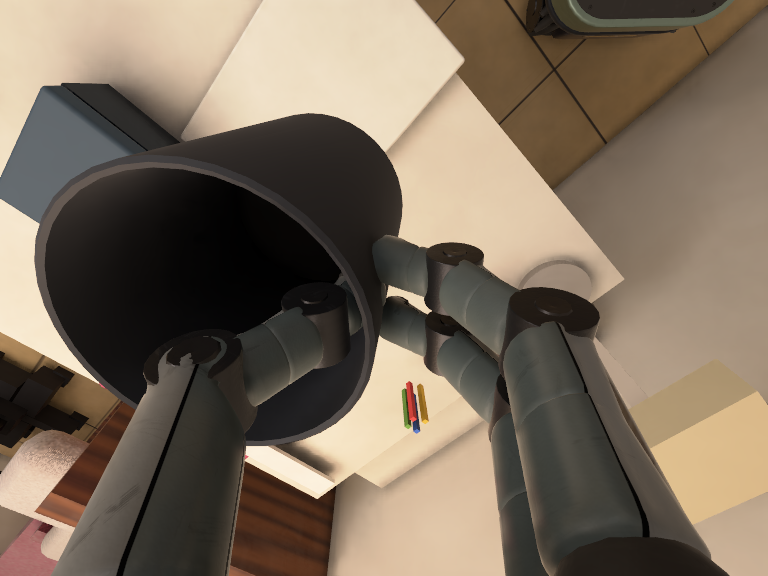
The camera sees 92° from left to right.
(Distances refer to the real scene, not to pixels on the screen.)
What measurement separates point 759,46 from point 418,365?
1216mm

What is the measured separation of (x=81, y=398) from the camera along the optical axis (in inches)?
66.34

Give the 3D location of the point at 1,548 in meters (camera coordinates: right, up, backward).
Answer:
(-1.701, -1.159, -1.646)

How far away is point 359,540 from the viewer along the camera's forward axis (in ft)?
3.01

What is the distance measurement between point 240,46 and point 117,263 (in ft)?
1.42

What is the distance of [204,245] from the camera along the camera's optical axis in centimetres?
18.6

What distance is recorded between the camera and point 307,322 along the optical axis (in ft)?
0.32

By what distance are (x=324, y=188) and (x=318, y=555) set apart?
1109 mm

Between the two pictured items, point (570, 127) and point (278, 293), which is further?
point (570, 127)

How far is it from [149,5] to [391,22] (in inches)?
11.35

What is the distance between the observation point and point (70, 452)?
1053 mm

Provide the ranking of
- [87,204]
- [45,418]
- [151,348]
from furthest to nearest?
1. [45,418]
2. [151,348]
3. [87,204]

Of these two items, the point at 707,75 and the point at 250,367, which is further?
the point at 707,75

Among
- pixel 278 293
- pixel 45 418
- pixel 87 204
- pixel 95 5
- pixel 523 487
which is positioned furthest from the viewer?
pixel 45 418

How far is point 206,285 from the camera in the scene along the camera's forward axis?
18.1 centimetres

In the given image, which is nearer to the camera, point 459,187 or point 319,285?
point 319,285

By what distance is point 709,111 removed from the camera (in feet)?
3.10

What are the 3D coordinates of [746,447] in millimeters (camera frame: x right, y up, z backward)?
(313, -138, -319)

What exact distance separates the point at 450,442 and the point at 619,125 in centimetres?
110.6

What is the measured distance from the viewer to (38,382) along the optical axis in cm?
151.2

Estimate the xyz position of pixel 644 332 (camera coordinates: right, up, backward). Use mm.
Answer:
(495, -85, -703)

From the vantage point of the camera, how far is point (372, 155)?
176 millimetres

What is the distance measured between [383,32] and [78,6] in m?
0.36
